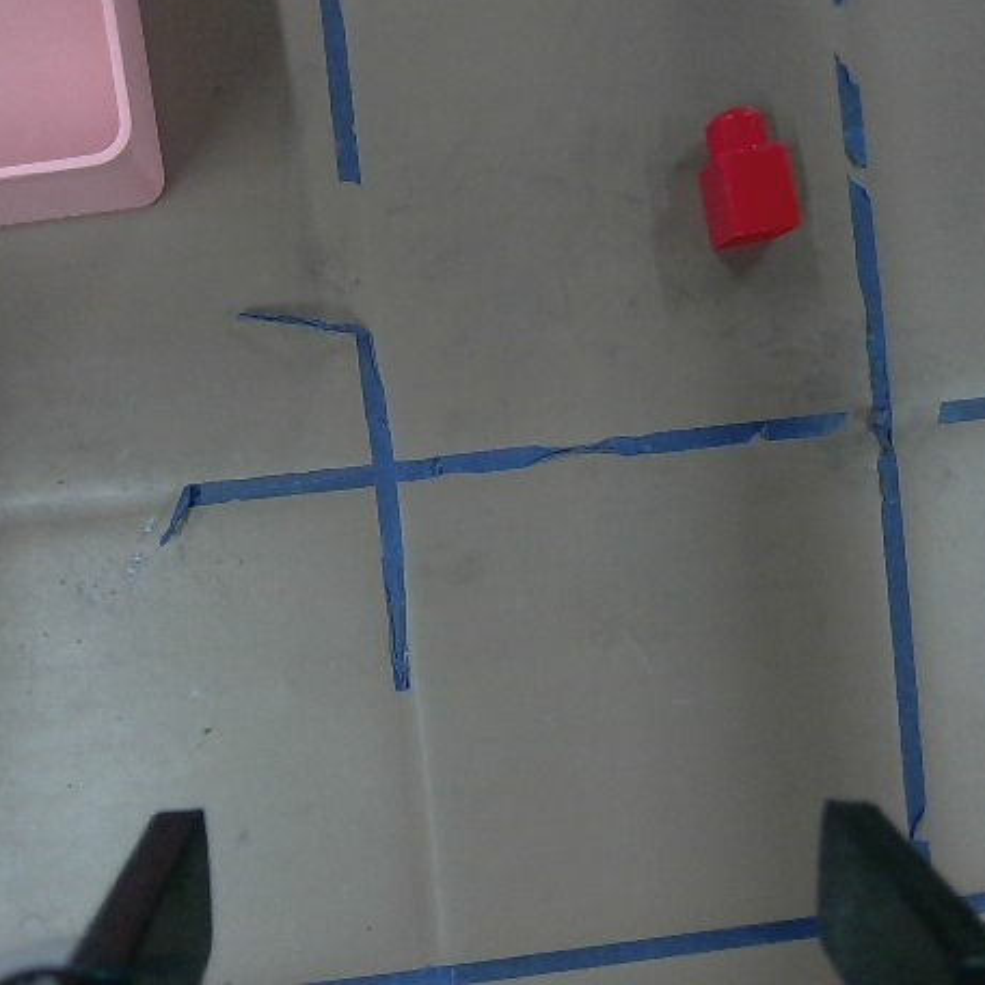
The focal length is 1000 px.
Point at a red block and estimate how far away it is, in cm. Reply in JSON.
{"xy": [748, 176], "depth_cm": 44.0}
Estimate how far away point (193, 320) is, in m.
0.462
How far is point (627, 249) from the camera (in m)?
0.471
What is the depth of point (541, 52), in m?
0.466
